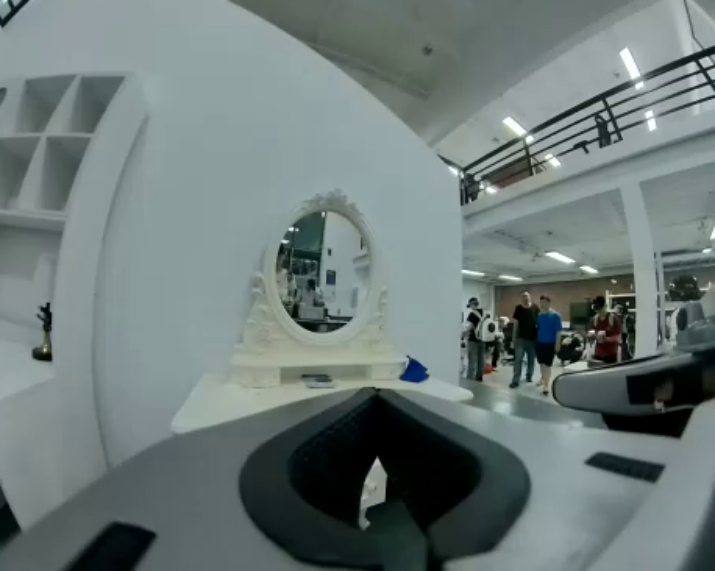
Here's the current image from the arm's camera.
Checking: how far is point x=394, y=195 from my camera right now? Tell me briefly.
Roughly 1.26 m from the viewpoint.
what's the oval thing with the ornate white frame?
a vanity mirror
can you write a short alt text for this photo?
a wide-angle view of a white vanity against a white wall, with several people standing in a large room to the right.
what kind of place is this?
it's a big indoor space with white walls, an upper level with a dark railing, and people standing around.
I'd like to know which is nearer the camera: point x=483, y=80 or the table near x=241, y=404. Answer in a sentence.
The table near x=241, y=404 is in front.
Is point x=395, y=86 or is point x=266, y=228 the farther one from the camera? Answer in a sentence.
Point x=395, y=86 is deeper.
